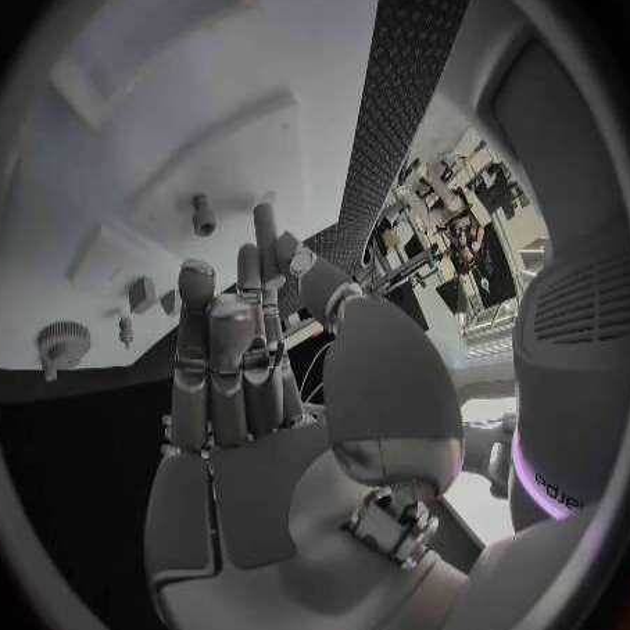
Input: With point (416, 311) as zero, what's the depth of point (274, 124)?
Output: about -1078 mm
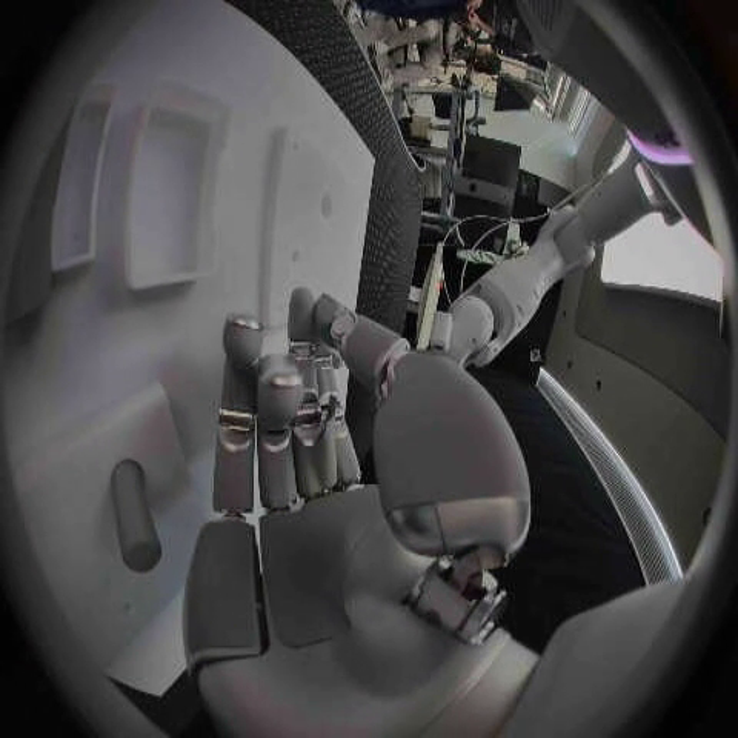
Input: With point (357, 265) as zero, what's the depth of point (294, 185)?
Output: about -143 mm
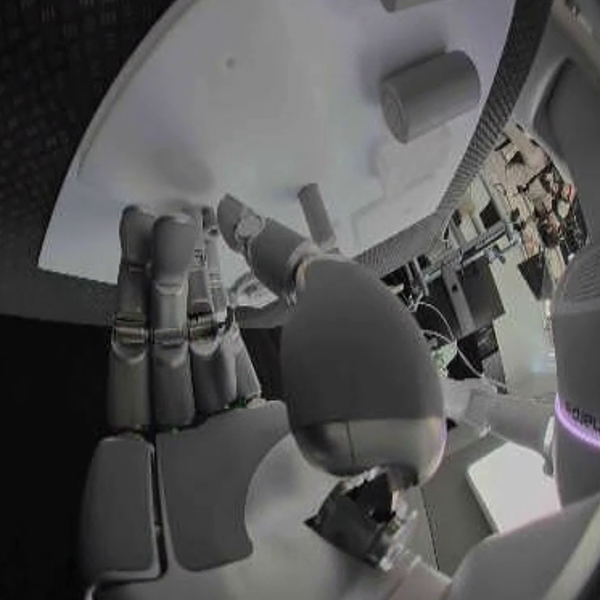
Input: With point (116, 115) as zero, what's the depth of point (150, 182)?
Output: about 38 mm
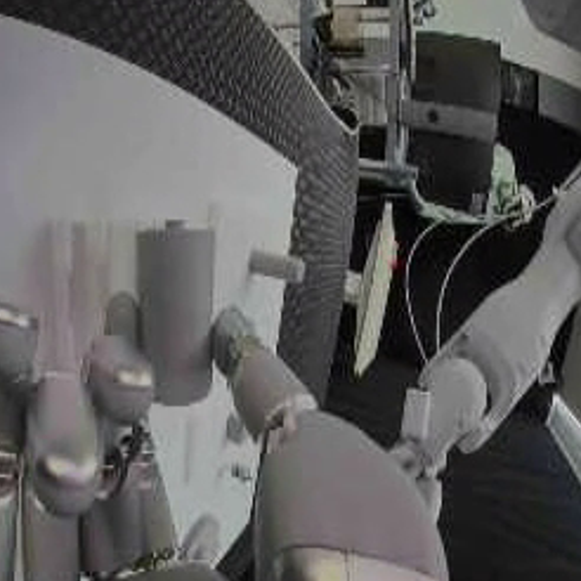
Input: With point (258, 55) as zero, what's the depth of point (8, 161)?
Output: about -179 mm
